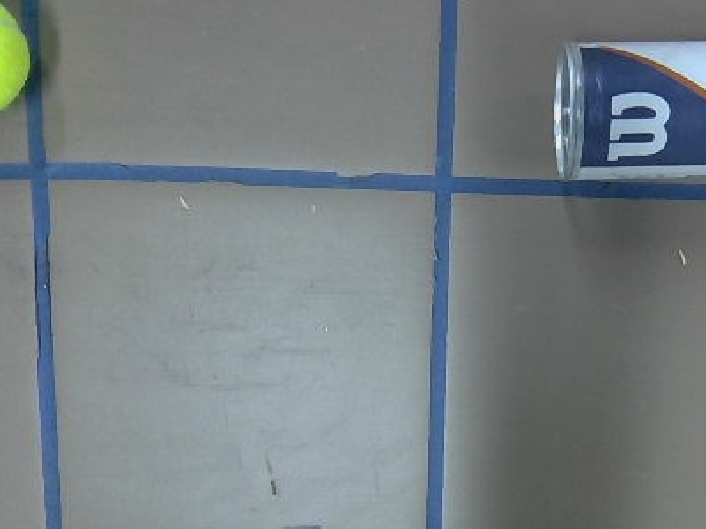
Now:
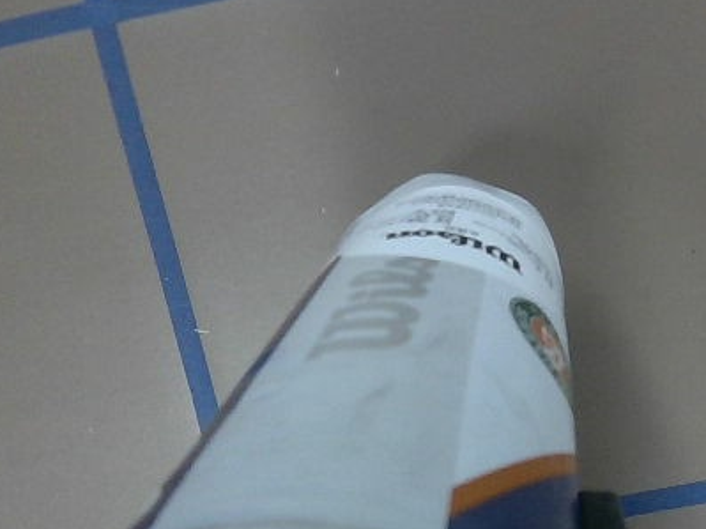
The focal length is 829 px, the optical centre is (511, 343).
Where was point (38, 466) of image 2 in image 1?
[315, 62]
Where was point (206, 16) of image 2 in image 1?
out of view
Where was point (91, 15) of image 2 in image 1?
out of view
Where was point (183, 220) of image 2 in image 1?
out of view
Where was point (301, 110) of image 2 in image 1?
out of view
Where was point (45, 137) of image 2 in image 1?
out of view
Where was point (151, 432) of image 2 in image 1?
[403, 58]
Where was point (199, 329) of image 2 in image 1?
out of view
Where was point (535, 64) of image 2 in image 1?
out of view
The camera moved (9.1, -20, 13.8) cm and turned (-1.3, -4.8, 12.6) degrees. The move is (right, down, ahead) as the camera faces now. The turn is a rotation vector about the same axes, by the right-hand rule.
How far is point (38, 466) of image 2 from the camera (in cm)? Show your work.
In image 1: (315, 62)
Lens distortion: small
Corrected for the turn = (315, 62) rotated by (1.3, 4.8, -12.6) degrees = (328, 88)
Shift in y = 88 − 466 = -378 px
Pixels from centre = 88 − 343 = -255 px
Depth = (focal length × move down − pixels from centre × move ahead) / shift = (829 × (-20) − (-255) × 13.8) / (-378) = (-16580 − (-3519)) / (-378) = -13061 / (-378) = 34.6 cm
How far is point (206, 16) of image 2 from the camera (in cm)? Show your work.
In image 1: out of view, so can't triangulate
Depth by eye ≈ 31.3 cm
